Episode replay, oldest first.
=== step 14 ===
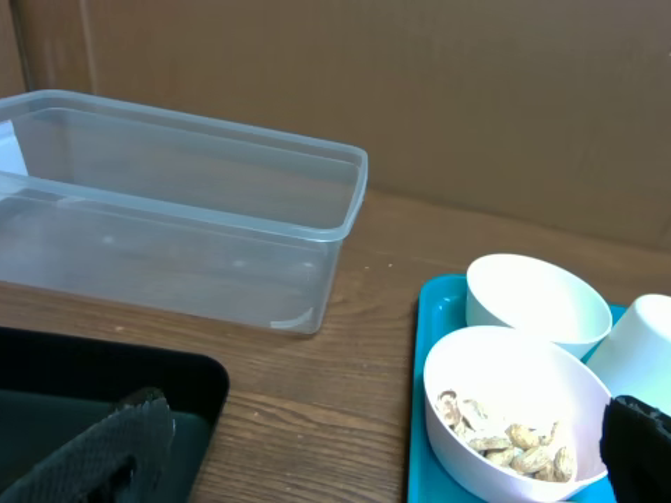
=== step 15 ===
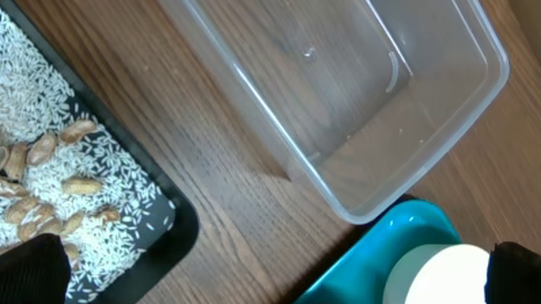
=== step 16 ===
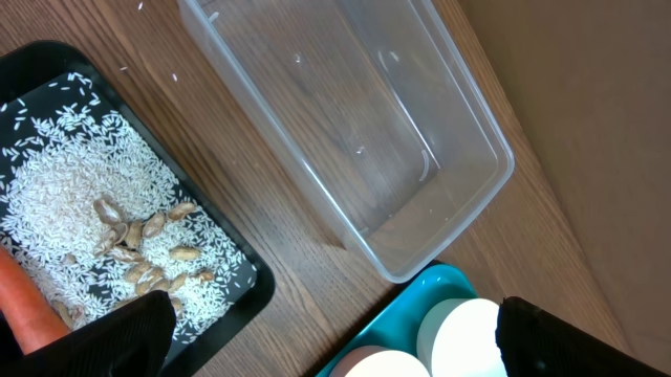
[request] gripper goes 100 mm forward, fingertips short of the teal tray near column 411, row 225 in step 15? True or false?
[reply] True.
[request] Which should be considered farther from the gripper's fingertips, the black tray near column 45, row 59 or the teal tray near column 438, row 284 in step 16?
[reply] teal tray
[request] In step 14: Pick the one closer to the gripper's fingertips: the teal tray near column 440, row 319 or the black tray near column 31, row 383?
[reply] black tray
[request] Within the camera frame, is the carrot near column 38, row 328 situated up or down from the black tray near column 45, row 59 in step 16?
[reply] down
